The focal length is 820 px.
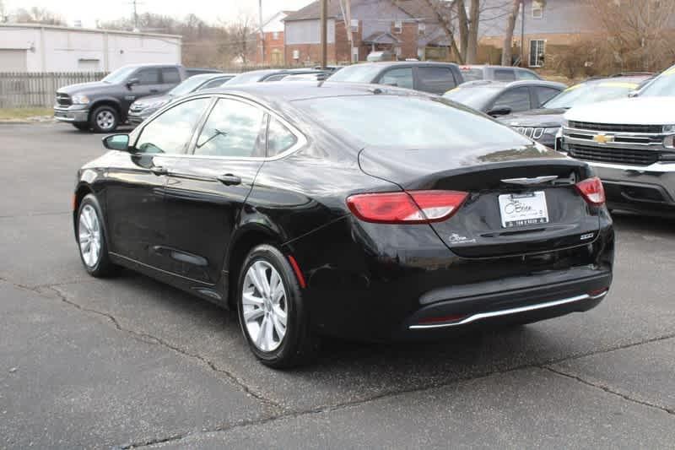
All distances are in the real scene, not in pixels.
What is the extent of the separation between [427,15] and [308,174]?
197 ft

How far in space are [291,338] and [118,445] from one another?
109 centimetres

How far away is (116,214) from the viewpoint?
6.23 metres

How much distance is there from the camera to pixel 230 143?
5.18 m

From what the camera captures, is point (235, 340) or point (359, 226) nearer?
point (359, 226)

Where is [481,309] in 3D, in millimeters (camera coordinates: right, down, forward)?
(712, 418, 4074)

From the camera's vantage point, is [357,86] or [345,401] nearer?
[345,401]

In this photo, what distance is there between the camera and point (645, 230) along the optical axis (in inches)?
355

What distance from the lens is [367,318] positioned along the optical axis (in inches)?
160

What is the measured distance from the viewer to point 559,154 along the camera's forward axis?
487cm

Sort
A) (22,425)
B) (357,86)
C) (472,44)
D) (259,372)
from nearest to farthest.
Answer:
(22,425) → (259,372) → (357,86) → (472,44)

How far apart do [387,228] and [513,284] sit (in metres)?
0.73

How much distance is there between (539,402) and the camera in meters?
4.15

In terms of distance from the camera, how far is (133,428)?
3.83m

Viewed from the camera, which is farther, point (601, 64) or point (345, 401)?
point (601, 64)

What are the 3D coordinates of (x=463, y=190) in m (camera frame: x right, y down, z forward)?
(0.63, -0.17, 4.09)

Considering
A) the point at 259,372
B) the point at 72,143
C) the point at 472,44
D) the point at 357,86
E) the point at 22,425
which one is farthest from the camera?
the point at 472,44

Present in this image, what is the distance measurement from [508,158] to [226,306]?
1.91 meters

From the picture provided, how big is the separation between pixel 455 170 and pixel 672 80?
676 centimetres

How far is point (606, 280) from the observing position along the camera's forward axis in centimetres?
459

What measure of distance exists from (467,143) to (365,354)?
4.49ft

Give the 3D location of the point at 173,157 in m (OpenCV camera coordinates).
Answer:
(-1.12, -0.46, 5.61)

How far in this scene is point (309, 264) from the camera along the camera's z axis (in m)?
4.25
